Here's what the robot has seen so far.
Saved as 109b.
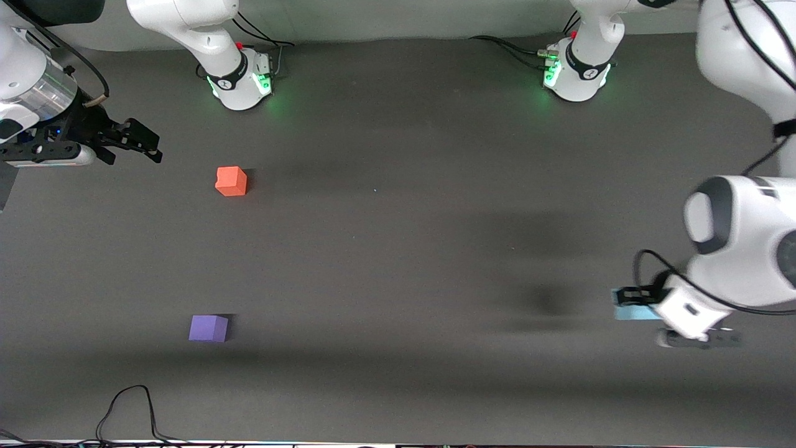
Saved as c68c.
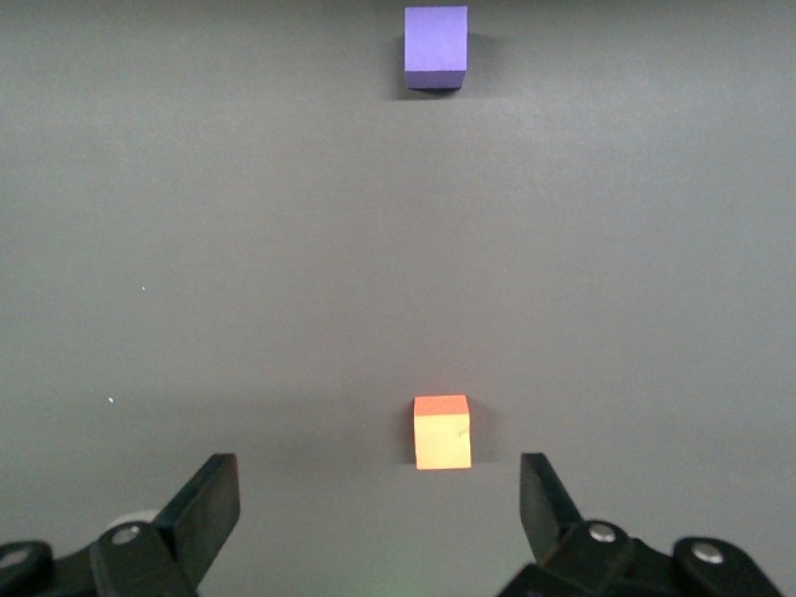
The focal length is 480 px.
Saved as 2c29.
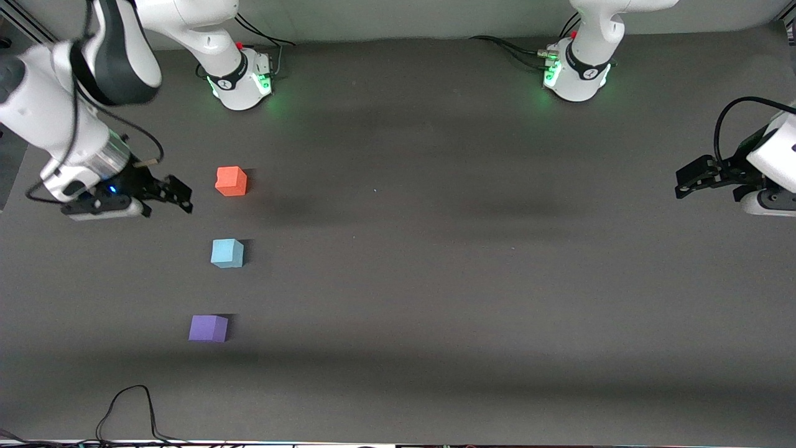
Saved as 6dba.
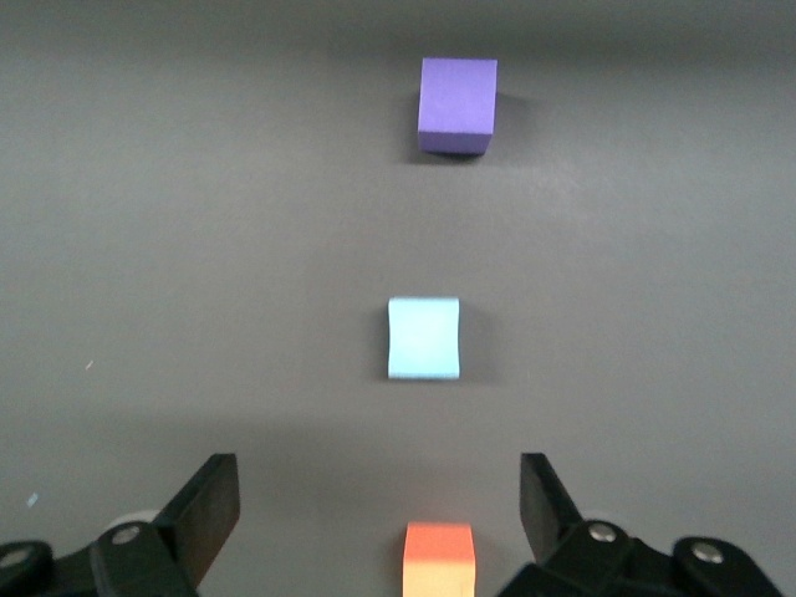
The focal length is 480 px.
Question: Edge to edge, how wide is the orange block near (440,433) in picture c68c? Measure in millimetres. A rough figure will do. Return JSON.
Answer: {"result_mm": 63}

